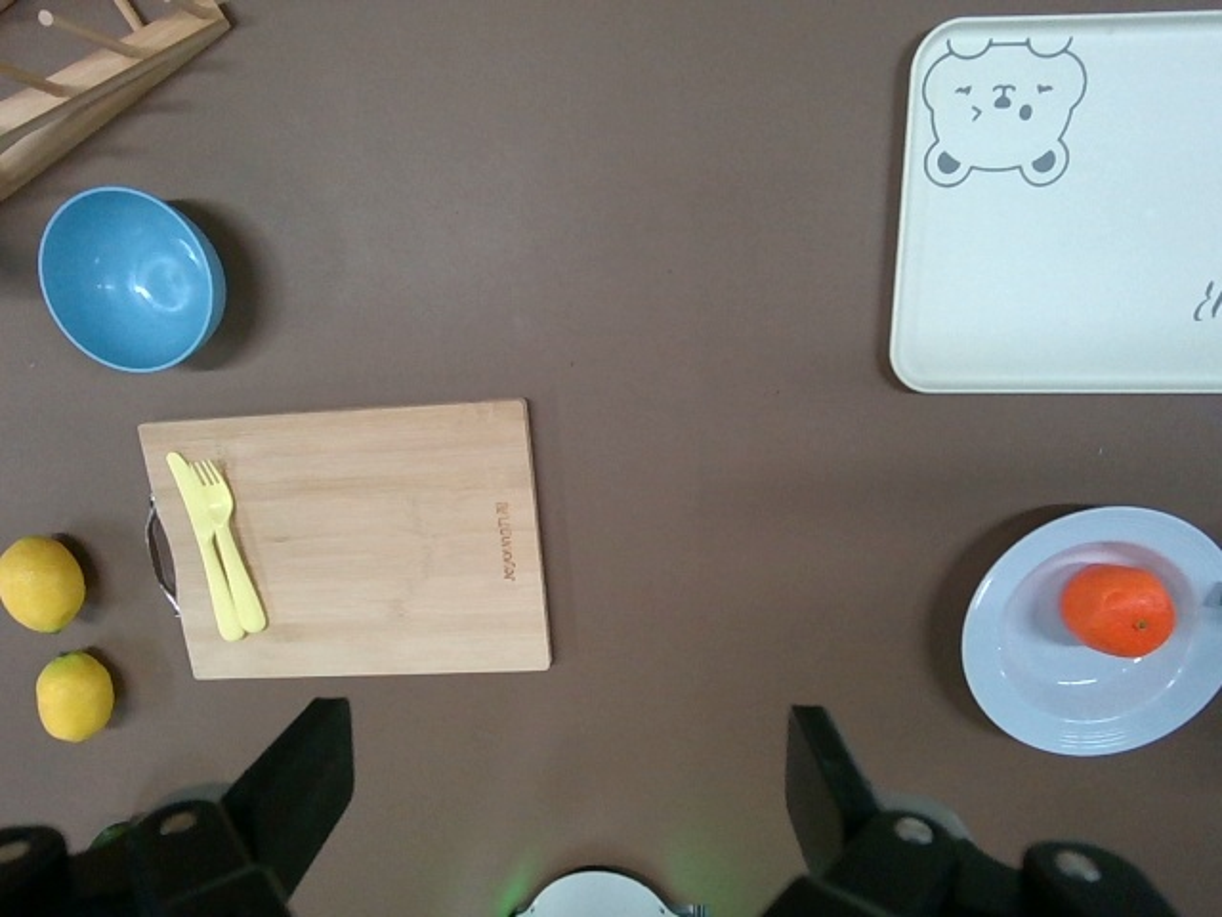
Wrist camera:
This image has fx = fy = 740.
The wooden cutting board is roughly 0.326 meters across.
From the viewpoint of this photo, the plate at (1066, 698) is 0.636 meters away.
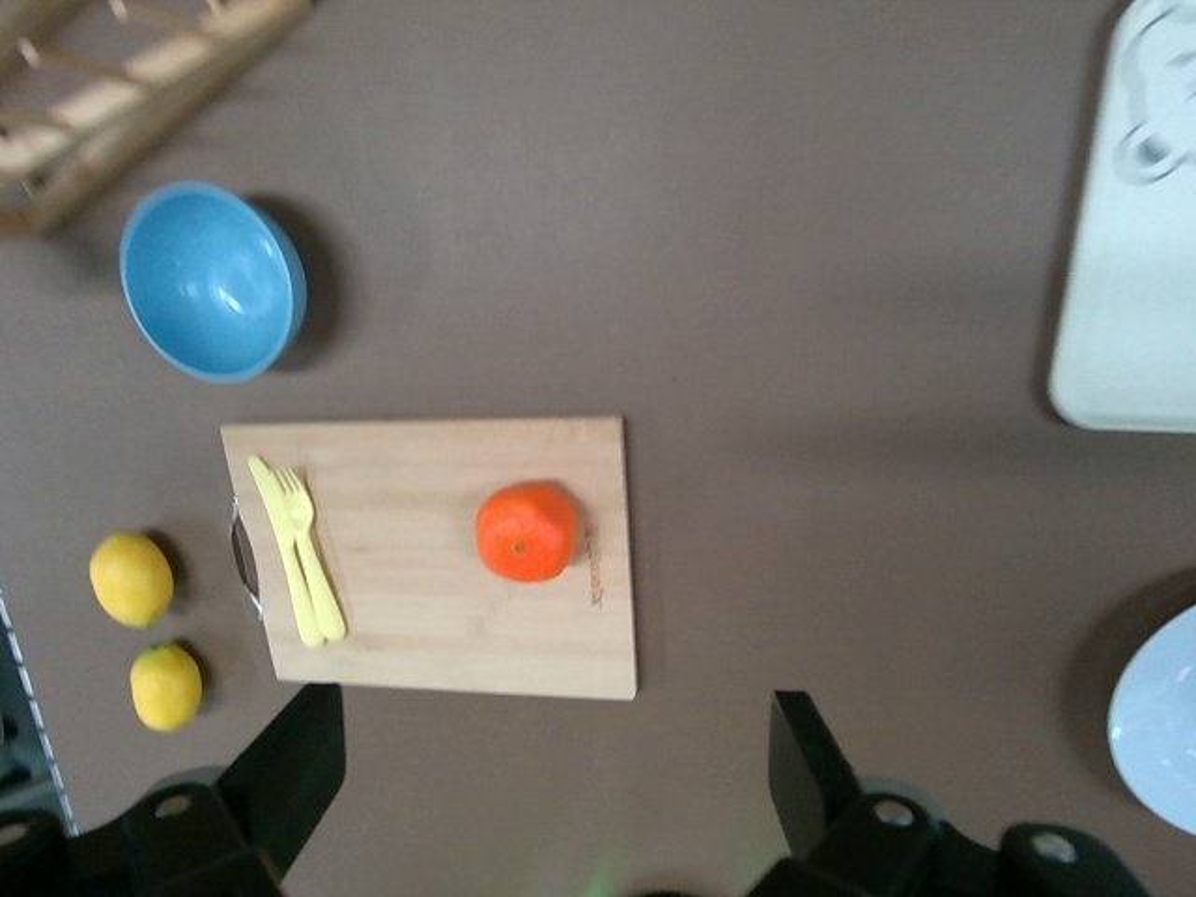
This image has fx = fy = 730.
The orange at (526, 527) is roughly 0.072 meters across.
From the viewpoint of this photo, the plate at (1152, 711) is 0.520 meters away.
